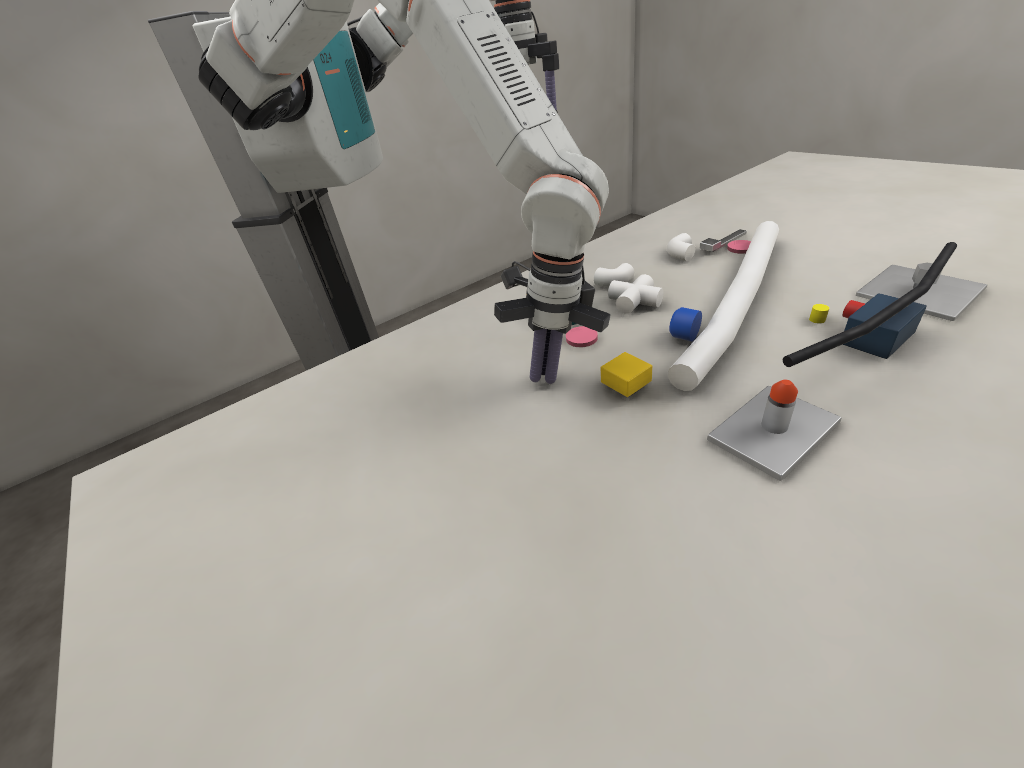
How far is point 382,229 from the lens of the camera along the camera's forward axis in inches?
89.01

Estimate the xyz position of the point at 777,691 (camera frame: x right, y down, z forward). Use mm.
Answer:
(201, 233, 353)

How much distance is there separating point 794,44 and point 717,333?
227.2 cm

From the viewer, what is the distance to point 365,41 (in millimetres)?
1106

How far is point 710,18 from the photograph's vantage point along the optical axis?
2.324 metres

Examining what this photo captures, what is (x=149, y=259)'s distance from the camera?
1770 mm

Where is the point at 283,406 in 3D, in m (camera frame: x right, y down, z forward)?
(-0.360, 0.035, 0.736)

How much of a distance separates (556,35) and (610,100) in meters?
0.528

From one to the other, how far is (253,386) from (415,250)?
3.340 feet

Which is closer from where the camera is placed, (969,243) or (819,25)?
(969,243)

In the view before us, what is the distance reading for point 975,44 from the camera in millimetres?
1683

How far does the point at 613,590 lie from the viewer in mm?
432

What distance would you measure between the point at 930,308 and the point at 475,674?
2.644ft

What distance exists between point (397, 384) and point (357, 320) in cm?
72.1

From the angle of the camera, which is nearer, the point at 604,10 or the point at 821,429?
the point at 821,429

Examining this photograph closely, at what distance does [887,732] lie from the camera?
326 mm

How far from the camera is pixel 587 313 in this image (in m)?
0.580

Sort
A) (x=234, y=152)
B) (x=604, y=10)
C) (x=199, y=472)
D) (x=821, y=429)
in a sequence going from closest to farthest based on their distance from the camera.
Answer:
(x=821, y=429)
(x=199, y=472)
(x=234, y=152)
(x=604, y=10)

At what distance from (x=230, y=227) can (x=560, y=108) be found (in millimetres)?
1800

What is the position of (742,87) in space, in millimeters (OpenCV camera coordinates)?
(1160, -1493, 2351)

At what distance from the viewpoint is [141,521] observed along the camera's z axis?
0.581 m

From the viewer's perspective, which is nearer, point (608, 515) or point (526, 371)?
point (608, 515)

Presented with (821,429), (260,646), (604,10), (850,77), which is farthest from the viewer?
(604,10)
